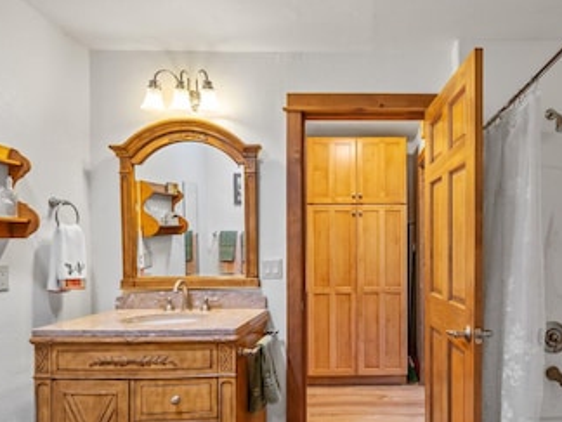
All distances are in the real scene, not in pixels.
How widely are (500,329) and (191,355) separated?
1350 mm

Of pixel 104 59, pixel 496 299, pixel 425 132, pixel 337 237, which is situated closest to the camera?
pixel 496 299

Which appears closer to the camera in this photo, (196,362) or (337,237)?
(196,362)

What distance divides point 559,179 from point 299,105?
1489 mm

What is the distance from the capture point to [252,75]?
2604 millimetres

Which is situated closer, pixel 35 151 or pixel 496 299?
pixel 496 299

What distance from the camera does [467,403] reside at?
1471 millimetres

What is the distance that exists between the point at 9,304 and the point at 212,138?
1289 mm

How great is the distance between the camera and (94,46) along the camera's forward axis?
2.73m

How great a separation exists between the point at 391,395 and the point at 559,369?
179cm

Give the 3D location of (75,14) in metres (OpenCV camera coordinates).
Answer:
(-0.96, -0.95, 2.41)

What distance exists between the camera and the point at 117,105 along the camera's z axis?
2.74m

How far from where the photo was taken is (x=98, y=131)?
2745mm

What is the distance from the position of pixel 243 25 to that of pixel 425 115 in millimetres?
1077

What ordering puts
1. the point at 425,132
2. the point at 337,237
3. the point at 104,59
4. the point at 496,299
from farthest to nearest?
the point at 337,237, the point at 104,59, the point at 425,132, the point at 496,299

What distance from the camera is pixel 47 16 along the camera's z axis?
8.09 feet

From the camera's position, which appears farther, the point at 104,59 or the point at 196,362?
the point at 104,59

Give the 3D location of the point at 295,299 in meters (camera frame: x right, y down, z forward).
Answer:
(0.11, 0.53, 2.41)

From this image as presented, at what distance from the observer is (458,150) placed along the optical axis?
1.69m

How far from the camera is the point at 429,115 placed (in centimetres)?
218

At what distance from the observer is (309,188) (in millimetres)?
3849

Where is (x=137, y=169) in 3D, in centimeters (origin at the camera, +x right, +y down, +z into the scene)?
(-79, -22, 269)

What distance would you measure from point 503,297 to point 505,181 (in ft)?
1.67
